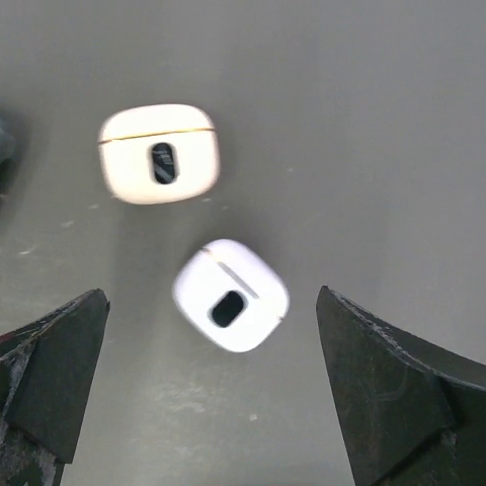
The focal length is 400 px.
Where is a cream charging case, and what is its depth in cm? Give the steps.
Location: (159, 157)
Endpoints: (101, 161), (217, 146)
Size in pixels = √((217 − 101)² + (161 − 146)²) = 117 px
Real size ≈ 5.4 cm
Distance = focal length × real size / size in pixels = 400 × 5.4 / 117 = 18.5 cm
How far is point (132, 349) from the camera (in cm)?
20.4
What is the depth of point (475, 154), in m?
0.237
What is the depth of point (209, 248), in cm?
19.2
